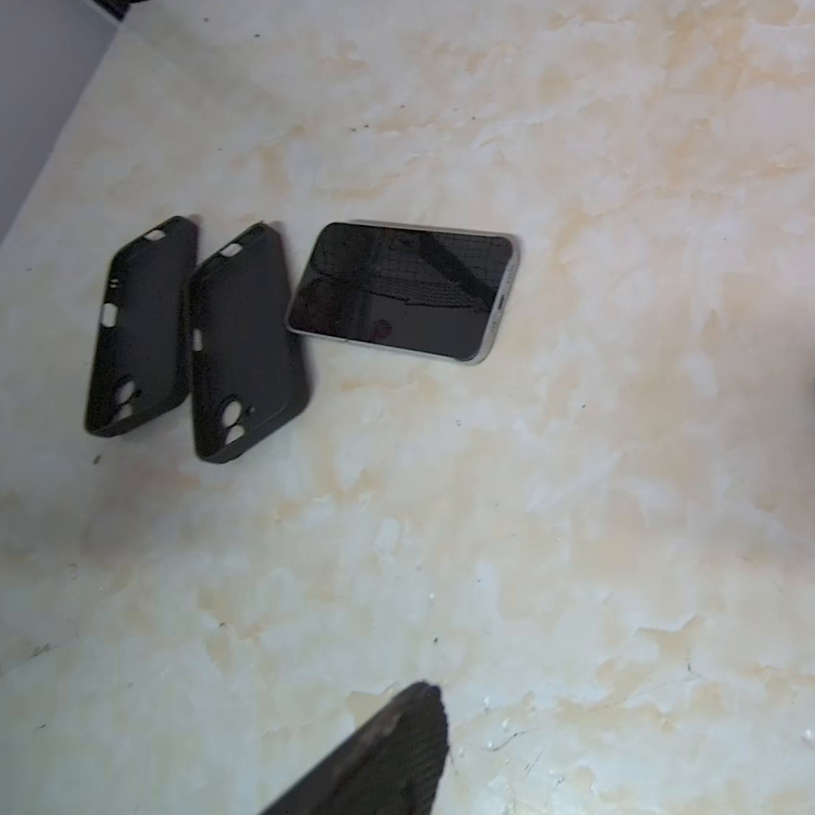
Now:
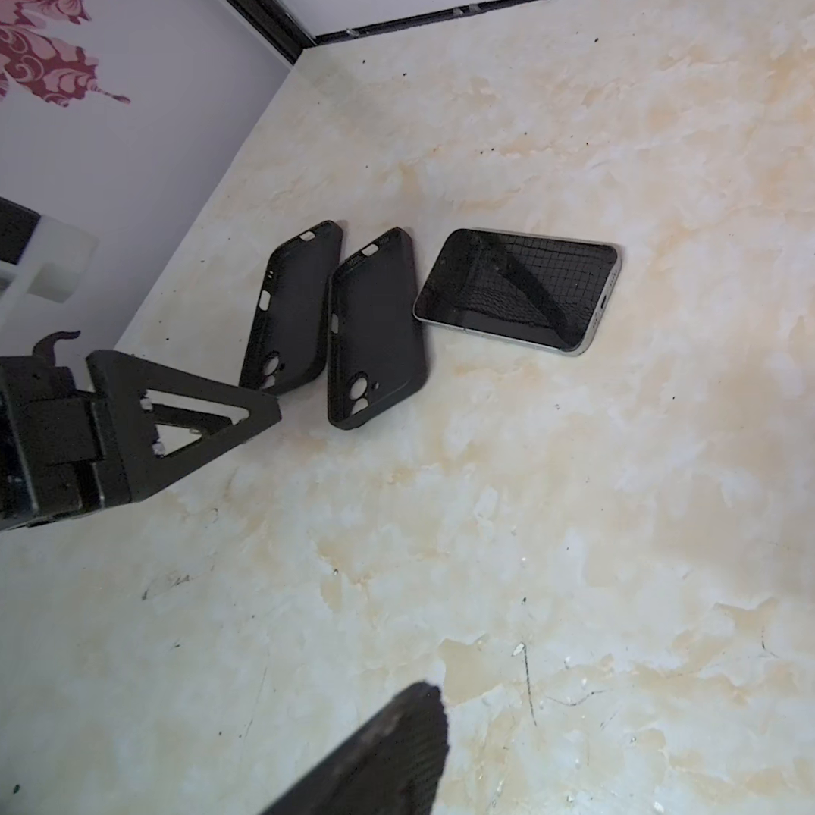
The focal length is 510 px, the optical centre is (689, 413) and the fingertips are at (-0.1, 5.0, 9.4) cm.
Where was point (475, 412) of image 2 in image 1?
[367, 434]
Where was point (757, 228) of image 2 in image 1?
[663, 212]
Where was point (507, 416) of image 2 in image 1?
[403, 437]
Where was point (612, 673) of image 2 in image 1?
[535, 712]
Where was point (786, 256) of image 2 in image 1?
[695, 243]
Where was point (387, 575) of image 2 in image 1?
[281, 625]
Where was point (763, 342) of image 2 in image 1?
[675, 340]
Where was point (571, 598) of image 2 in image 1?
[487, 635]
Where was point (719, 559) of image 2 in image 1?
[640, 579]
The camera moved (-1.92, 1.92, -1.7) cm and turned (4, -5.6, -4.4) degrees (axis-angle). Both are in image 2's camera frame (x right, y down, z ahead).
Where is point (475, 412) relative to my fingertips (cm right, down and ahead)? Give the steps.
In image 1: (367, 434)
Lens distortion: small
With the camera's turn undone = (367, 434) rotated by (-4, 5.6, 4.4) degrees = (430, 446)
Shift in x = 430 - 475 = -45 px
Pixels from centre = 430 - 689 = -259 px
Depth = (focal length * move right - pixels from centre * move ahead) / shift = (510 * (-1.92) - (-259) * (-1.7)) / (-45) = (-979.2 - 440.3) / (-45) = -1419.5 / (-45) = 31.5 cm
Right of the camera = (x - centre x) * depth / focal length = (475 - 689) * 31.5 / 510 = -13.2 cm
Down from the camera = (y - centre y) * depth / focal length = (412 - 413) * 31.5 / 510 = -0.1 cm
From the fingertips = (right, down, depth) - fingertips = (-13.2, -0.1, 31.5) - (-0.1, 5.0, 9.4) = (-13.1, -5.1, 22.1) cm
Between the fingers? no
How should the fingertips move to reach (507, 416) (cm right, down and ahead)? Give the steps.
In image 1: (403, 437)
Lens distortion: small
With the camera's turn undone = (403, 437) rotated by (-4, 5.6, 4.4) degrees = (462, 452)
Shift in x = 462 - 507 = -45 px
Pixels from centre = 462 - 689 = -227 px
Depth = (focal length * move right - pixels from centre * move ahead) / shift = (510 * (-1.92) - (-227) * (-1.7)) / (-45) = (-979.2 - 385.9) / (-45) = -1365.1 / (-45) = 30.3 cm
Right of the camera = (x - centre x) * depth / focal length = (507 - 689) * 30.3 / 510 = -10.8 cm
Down from the camera = (y - centre y) * depth / focal length = (416 - 413) * 30.3 / 510 = 0.2 cm
From the fingertips = (right, down, depth) - fingertips = (-10.8, 0.2, 30.3) - (-0.1, 5.0, 9.4) = (-10.7, -4.8, 20.9) cm
Between the fingers? no
